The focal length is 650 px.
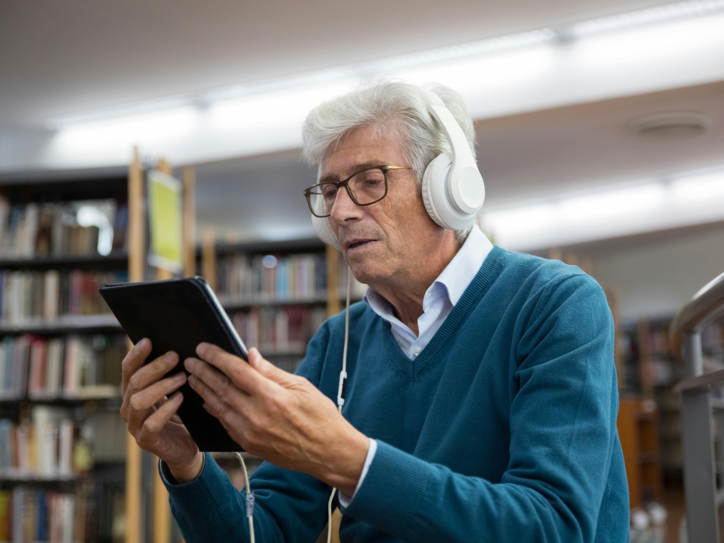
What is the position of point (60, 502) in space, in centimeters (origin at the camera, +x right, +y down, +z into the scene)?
(-156, 119, 338)

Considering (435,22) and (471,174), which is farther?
(435,22)

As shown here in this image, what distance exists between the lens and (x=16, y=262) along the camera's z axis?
364 centimetres

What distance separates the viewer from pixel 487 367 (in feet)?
3.16

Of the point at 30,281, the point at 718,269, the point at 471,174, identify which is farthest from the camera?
the point at 718,269

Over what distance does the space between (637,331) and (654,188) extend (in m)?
2.45

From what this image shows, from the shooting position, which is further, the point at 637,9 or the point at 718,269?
the point at 718,269

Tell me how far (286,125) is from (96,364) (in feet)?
7.66

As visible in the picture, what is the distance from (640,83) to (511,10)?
1097mm

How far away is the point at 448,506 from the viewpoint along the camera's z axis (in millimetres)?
724

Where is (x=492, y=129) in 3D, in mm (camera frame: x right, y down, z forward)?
(974, -1058, 4852)

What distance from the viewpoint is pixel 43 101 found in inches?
192

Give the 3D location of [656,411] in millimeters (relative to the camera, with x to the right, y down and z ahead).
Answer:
(3834, 1824, 8424)

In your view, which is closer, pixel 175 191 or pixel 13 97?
pixel 175 191

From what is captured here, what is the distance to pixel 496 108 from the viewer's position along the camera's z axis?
4.53 meters

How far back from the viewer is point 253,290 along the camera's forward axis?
4728 mm

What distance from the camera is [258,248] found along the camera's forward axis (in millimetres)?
4751

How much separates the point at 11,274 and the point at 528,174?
470 cm

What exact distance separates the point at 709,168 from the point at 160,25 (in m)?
5.76

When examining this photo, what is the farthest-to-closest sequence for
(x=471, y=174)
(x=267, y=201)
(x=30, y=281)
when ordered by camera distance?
(x=267, y=201)
(x=30, y=281)
(x=471, y=174)

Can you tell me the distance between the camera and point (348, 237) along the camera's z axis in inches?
45.7

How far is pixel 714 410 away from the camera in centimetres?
346

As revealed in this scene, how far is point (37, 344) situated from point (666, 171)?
5.97m
